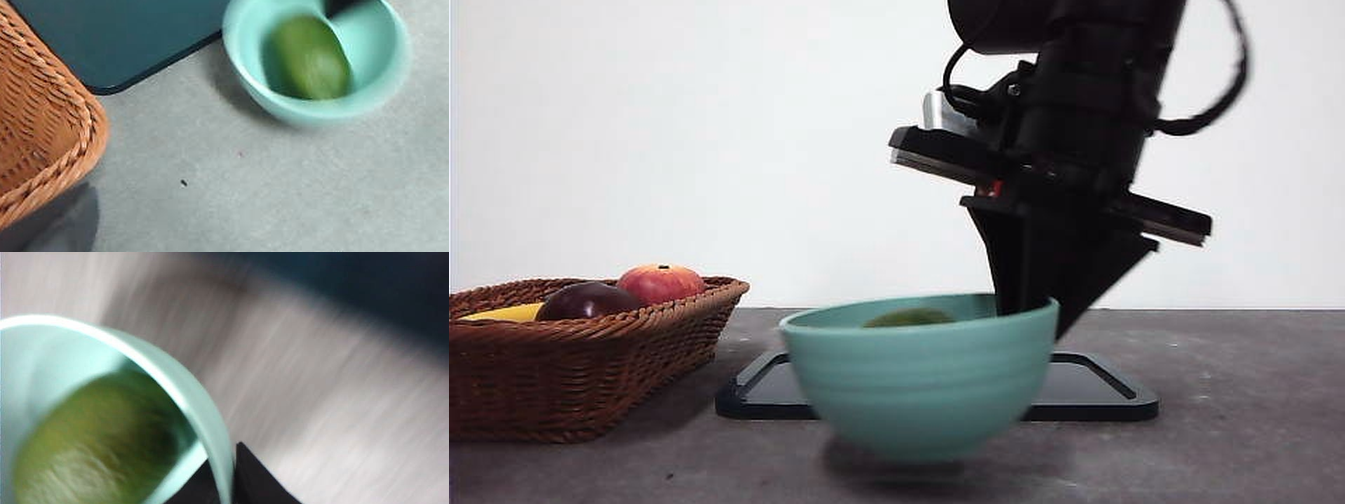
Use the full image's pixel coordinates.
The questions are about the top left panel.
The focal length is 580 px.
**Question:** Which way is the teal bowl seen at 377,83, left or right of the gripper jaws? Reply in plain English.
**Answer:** It's right for the teal bowl seen at 377,83.

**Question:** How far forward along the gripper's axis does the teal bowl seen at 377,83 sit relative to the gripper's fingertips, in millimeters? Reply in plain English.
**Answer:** Roughly 270 mm ahead of the tips.

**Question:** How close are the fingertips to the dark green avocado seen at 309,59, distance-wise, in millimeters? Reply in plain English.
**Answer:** Close to 283 mm.

